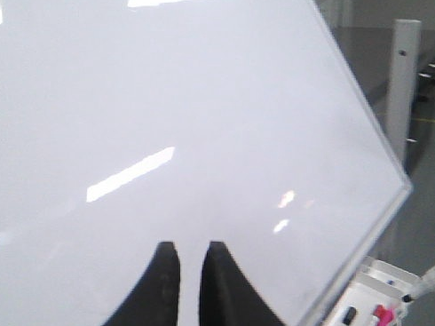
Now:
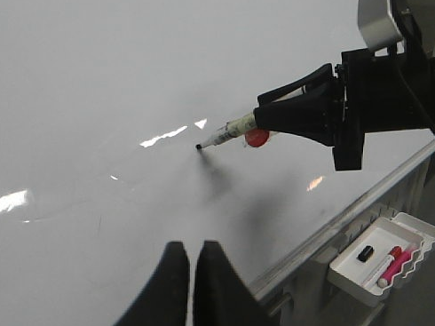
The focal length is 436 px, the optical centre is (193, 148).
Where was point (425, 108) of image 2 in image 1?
moved
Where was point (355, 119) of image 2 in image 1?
moved
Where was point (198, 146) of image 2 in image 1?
hidden
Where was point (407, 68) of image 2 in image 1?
moved
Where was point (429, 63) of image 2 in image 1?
moved
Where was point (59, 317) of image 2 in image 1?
out of view
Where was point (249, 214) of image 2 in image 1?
hidden
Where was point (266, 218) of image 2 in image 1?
hidden
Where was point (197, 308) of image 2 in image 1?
on the gripper
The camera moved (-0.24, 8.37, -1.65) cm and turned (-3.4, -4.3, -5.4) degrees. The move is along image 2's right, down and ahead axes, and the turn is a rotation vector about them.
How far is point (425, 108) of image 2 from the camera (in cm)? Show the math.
Match in image 1: it moved, so can't triangulate
Depth by eye ≈ 33.5 cm
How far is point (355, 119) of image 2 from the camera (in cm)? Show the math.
Match in image 1: it moved, so can't triangulate
Depth by eye ≈ 34.5 cm
